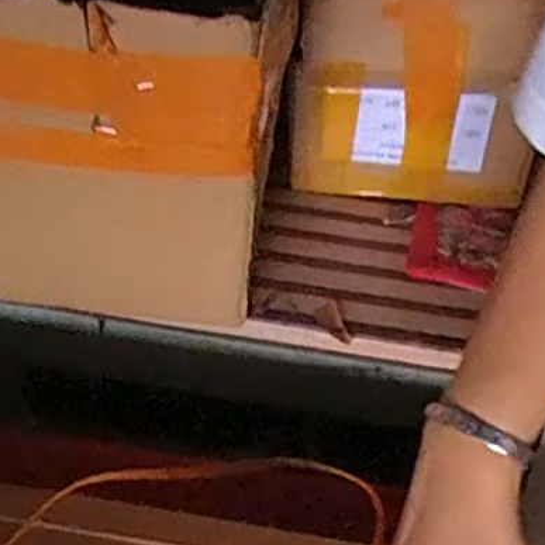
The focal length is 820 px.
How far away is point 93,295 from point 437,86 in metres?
0.388

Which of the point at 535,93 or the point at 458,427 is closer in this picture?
the point at 535,93

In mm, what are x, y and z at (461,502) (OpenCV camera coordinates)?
(92, 113, 405)

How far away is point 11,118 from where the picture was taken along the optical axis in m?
0.593

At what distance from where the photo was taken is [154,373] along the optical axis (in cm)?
84.5

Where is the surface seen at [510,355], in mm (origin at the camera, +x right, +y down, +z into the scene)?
(119, 42, 415)

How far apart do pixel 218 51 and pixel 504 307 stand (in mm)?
258

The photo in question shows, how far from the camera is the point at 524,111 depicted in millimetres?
364

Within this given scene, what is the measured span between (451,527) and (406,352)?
354mm

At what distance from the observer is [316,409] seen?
85.4 cm

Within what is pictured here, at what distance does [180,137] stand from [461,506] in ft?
1.091

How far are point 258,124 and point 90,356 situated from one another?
0.352m

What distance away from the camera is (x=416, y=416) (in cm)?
84.2

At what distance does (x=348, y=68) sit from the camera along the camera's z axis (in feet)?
2.646

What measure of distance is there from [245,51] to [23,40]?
0.495 ft

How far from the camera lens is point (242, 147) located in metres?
0.614

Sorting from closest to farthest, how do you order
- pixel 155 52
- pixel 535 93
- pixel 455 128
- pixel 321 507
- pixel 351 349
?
pixel 535 93 < pixel 155 52 < pixel 321 507 < pixel 351 349 < pixel 455 128

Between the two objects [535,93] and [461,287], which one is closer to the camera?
[535,93]

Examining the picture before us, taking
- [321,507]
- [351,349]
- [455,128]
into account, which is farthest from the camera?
[455,128]

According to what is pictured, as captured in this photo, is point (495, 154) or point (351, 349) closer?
point (351, 349)

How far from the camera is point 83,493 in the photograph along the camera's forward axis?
59.9cm

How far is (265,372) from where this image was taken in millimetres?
862

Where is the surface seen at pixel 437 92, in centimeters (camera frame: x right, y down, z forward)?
(16.1, -17.7, 80.9)
